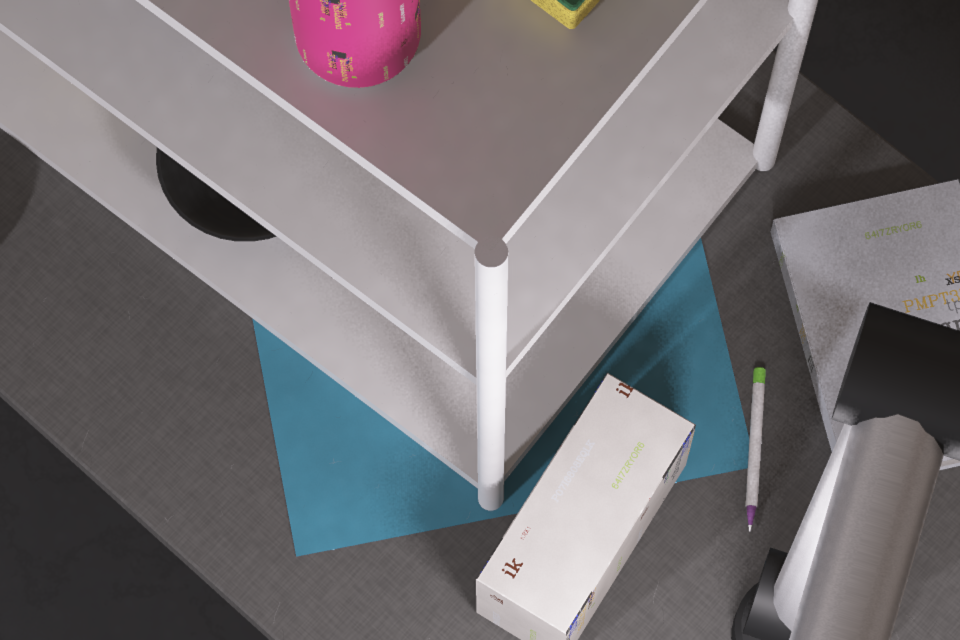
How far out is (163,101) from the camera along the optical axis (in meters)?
1.686

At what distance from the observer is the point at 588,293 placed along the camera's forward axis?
189.8 cm

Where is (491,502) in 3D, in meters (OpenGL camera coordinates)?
(0.008, -0.122, -1.844)

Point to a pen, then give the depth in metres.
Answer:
[755,443], 1.871 metres

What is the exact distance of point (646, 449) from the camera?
1775 mm

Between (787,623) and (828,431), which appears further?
(828,431)

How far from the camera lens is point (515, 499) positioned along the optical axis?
1.866 meters

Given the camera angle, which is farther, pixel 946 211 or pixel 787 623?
pixel 946 211

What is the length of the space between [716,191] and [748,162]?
0.032 metres

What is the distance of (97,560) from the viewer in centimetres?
254.1

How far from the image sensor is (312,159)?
5.492 ft

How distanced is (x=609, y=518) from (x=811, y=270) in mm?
254

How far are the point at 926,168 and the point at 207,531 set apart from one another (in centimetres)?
105.0

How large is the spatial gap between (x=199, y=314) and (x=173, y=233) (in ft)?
0.194

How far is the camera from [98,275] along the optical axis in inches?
75.57

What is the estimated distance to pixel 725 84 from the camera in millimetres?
1689

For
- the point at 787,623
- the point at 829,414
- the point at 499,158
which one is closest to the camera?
the point at 499,158

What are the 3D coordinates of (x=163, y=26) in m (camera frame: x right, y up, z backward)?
(-0.196, 0.181, -1.702)
